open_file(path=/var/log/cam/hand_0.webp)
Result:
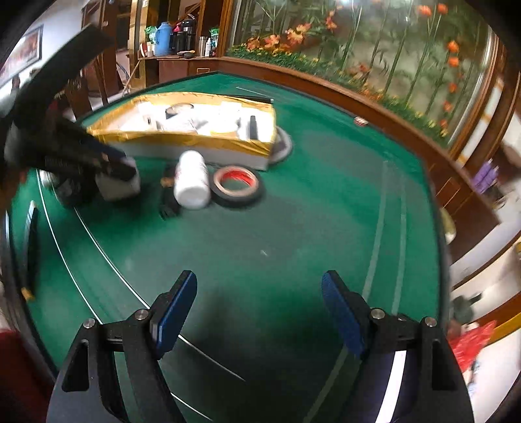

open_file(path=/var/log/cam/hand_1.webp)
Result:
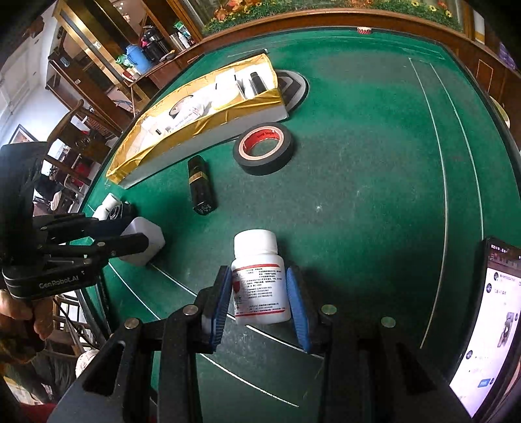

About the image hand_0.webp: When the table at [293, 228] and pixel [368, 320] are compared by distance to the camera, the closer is pixel [368, 320].
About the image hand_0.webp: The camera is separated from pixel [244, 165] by 25.3 cm.
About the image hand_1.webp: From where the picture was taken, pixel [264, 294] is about 10.2 cm away.
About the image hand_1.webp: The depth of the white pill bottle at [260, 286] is 10.4 cm.
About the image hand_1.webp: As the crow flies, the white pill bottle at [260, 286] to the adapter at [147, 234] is 13.5 cm.
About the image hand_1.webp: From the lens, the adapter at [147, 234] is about 17.5 cm away.
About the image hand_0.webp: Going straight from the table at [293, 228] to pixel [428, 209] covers 33.3 cm.
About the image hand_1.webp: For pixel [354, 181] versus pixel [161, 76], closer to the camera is pixel [354, 181].
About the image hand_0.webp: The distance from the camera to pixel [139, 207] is 20.4 cm.
